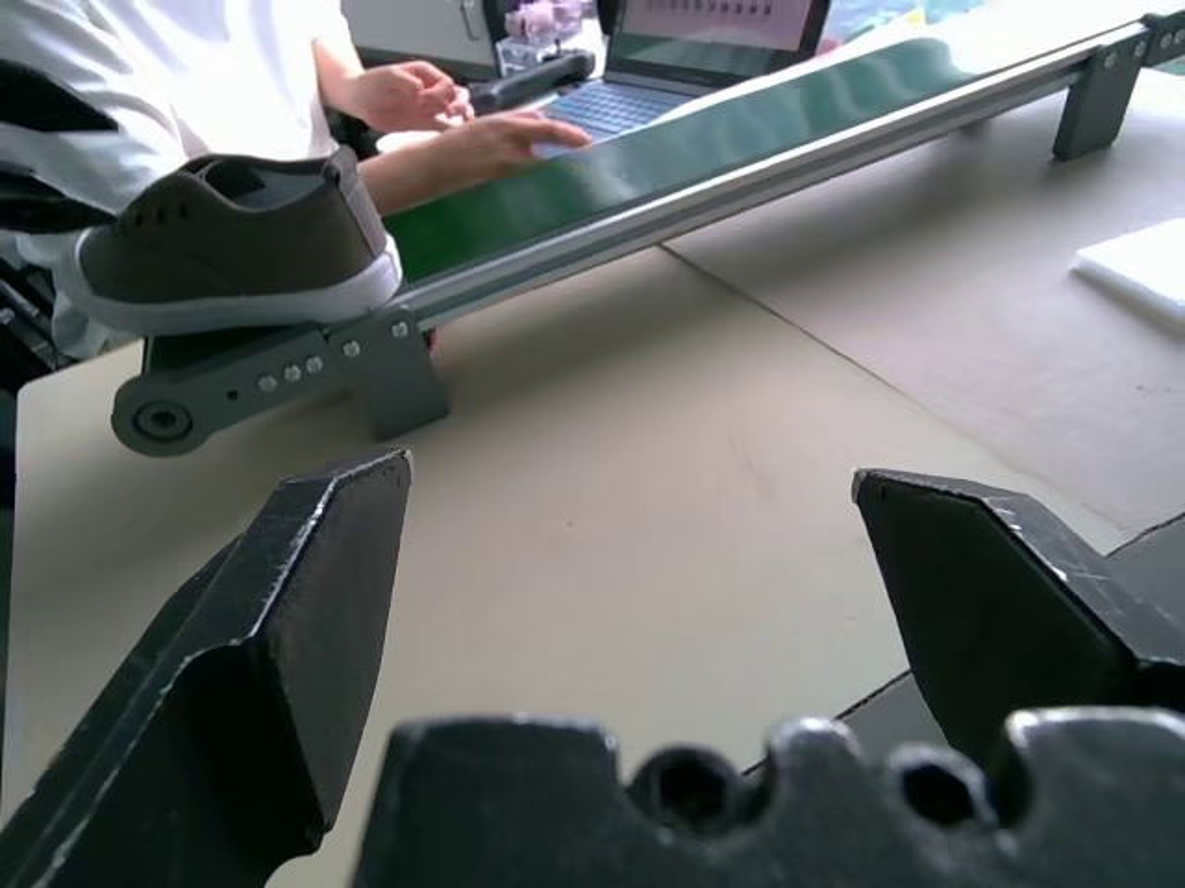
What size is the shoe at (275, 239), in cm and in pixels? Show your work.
Real size ≈ 12.6 cm
Opposite edges: (76, 254), (384, 231)
Size in pixels = √((384 - 76)² + (254 - 231)²) = 309 px
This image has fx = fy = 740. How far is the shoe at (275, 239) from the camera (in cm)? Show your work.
Depth = focal length × real size / size in pixels = 740 × 12.6 / 309 = 30.2 cm
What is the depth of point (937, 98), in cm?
36.8
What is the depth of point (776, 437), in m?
0.303
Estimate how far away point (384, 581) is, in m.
0.089
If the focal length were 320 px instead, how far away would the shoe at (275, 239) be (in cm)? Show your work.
Depth = focal length × real size / size in pixels = 320 × 12.6 / 309 = 13.0 cm
